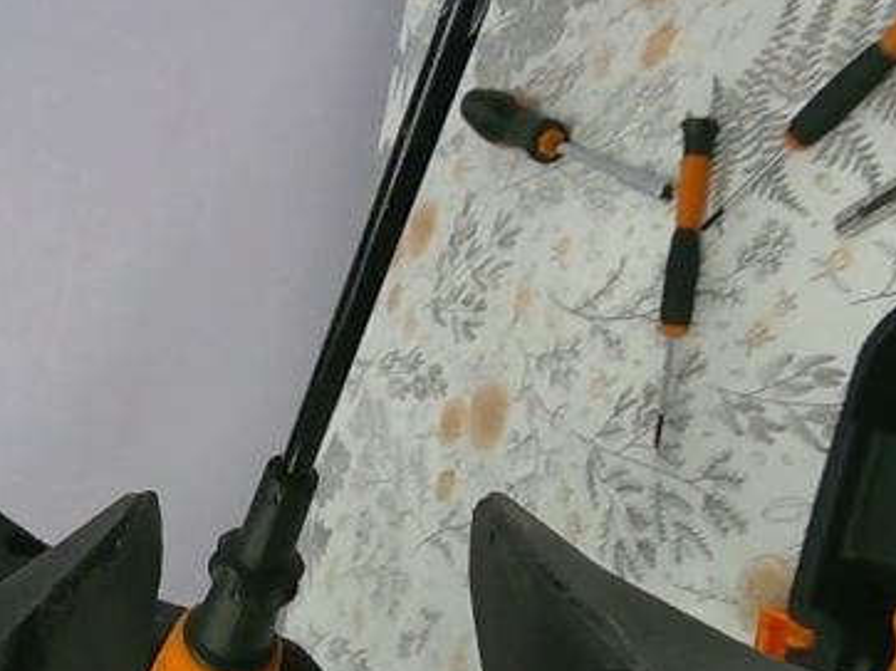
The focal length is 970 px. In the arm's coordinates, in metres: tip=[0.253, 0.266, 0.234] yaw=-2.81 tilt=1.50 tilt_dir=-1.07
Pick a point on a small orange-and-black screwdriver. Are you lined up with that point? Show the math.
Small orange-and-black screwdriver: at (679, 258)
Where the gripper would land, going straight down: right of the image
Gap right in the image ≈ -0.114 m
Gap up in the image ≈ 0.197 m
Image right, in the arm's axes = (cos(yaw), sin(yaw)) = (cos(-2.81), sin(-2.81)) = (-0.946, -0.326)
Image up, in the arm's axes = (-sin(yaw), cos(yaw)) = (0.326, -0.946)
Move = gap right · image right + gap up · image up = -0.114 · (-0.946, -0.326) + 0.197 · (0.326, -0.946) = (0.172, -0.149) m
Goal = tip + move = (0.253, 0.266) + (0.172, -0.149) = (0.425, 0.117) m
Distance to move = √(0.172² + (-0.149)²) = 0.228 m
Lined up (within 0.02 m)? 0.228 ≥ 0.02, so no
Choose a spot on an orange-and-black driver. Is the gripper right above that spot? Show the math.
Orange-and-black driver: at (894, 33)
Where the gripper would land, going straight down: right of the image
Gap right in the image ≈ -0.002 m
Gap up in the image ≈ 0.213 m
Image right, in the arm's axes = (cos(yaw), sin(yaw)) = (cos(-2.81), sin(-2.81)) = (-0.946, -0.326)
Image up, in the arm's axes = (-sin(yaw), cos(yaw)) = (0.326, -0.946)
Move = gap right · image right + gap up · image up = -0.002 · (-0.946, -0.326) + 0.213 · (0.326, -0.946) = (0.071, -0.201) m
Goal = tip + move = (0.253, 0.266) + (0.071, -0.201) = (0.324, 0.065) m
Distance to move = √(0.071² + (-0.201)²) = 0.213 m
Lined up (within 0.02 m)? 0.213 ≥ 0.02, so no
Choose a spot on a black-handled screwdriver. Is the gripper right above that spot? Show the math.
Black-handled screwdriver: at (508, 115)
Where the gripper would land, going straight down: right of the image
Gap right in the image ≈ -0.194 m
Gap up in the image ≈ 0.349 m
Image right, in the arm's axes = (cos(yaw), sin(yaw)) = (cos(-2.81), sin(-2.81)) = (-0.946, -0.326)
Image up, in the arm's axes = (-sin(yaw), cos(yaw)) = (0.326, -0.946)
Move = gap right · image right + gap up · image up = -0.194 · (-0.946, -0.326) + 0.349 · (0.326, -0.946) = (0.297, -0.267) m
Goal = tip + move = (0.253, 0.266) + (0.297, -0.267) = (0.550, -0.001) m
Distance to move = √(0.297² + (-0.267)²) = 0.399 m
Lined up (within 0.02 m)? 0.399 ≥ 0.02, so no
